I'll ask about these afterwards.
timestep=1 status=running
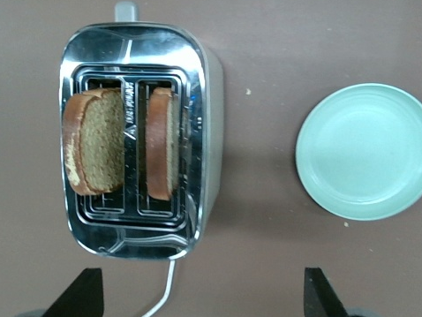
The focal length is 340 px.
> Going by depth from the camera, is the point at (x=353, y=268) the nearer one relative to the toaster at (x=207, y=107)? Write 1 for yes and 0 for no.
0
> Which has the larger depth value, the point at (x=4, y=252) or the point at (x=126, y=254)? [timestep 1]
The more distant is the point at (x=4, y=252).
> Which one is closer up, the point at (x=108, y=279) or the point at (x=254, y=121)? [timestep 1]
The closer one is the point at (x=254, y=121).
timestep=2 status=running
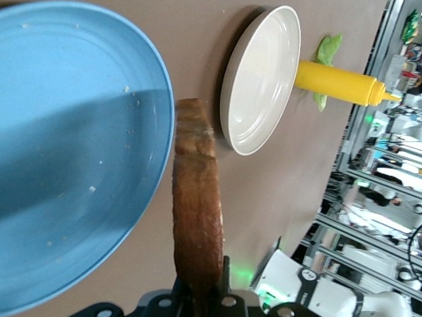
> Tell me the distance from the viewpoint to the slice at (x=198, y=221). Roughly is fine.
That's 0.13 m.
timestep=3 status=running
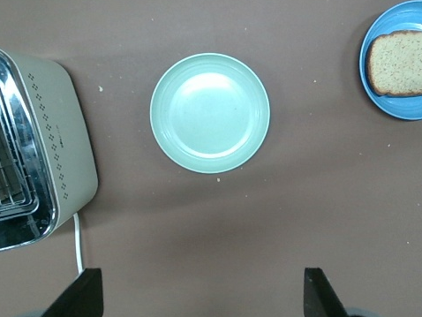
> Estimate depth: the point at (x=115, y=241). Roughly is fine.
Roughly 0.63 m from the viewpoint.
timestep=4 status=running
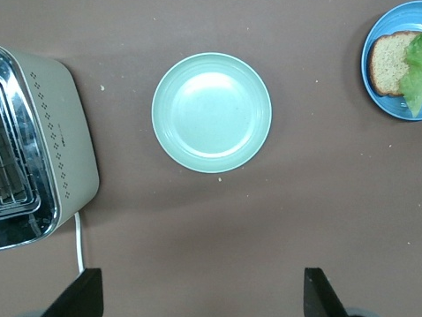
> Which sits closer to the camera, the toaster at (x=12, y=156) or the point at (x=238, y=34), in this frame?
Looks like the toaster at (x=12, y=156).
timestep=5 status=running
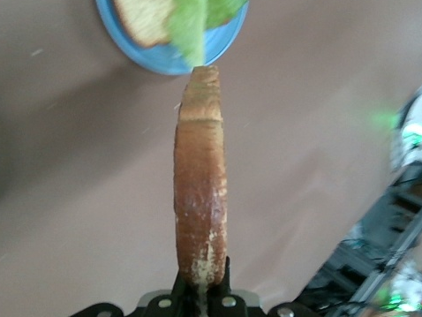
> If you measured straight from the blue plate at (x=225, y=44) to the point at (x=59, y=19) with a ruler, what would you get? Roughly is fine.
Roughly 0.20 m.
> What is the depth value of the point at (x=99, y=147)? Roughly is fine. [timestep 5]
0.42 m or so.
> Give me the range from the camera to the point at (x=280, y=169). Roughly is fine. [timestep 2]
About 0.75 m.
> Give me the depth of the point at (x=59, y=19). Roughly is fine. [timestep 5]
0.34 m.
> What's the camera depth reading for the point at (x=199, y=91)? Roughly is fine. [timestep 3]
Roughly 0.57 m from the viewpoint.
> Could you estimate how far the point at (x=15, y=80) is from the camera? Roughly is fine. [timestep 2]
Roughly 0.19 m.
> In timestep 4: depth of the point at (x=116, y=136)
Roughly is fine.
Depth: 0.59 m.
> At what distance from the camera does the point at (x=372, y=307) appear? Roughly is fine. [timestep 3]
Around 0.65 m.
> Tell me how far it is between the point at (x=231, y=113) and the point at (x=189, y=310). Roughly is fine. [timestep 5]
Just about 0.42 m.
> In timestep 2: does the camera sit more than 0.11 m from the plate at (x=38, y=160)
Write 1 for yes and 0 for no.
1
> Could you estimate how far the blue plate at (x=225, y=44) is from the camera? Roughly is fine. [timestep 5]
That's 0.45 m.
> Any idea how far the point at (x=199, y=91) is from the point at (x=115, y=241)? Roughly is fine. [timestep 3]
That's roughly 0.31 m.
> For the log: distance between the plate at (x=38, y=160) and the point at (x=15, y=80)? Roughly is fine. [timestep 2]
It's about 0.05 m.
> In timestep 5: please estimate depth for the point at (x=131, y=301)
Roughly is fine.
Around 0.55 m.
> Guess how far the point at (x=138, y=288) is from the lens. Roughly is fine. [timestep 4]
Its depth is about 0.64 m.
